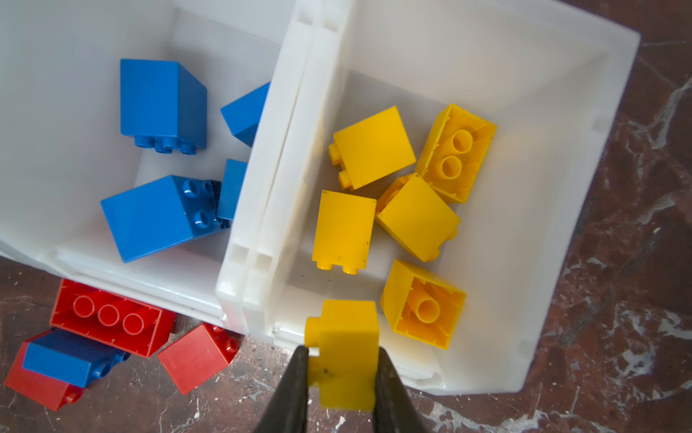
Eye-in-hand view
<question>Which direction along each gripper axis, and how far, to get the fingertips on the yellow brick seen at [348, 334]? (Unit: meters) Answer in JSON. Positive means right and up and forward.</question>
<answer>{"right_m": 0.004, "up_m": 0.021, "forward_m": -0.008}</answer>
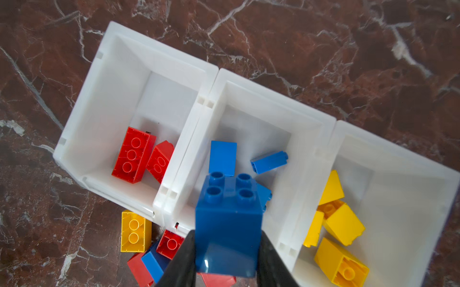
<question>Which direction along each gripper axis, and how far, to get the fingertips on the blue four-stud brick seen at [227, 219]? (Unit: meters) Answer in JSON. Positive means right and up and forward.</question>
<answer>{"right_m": 0.002, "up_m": 0.026, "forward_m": -0.011}</answer>
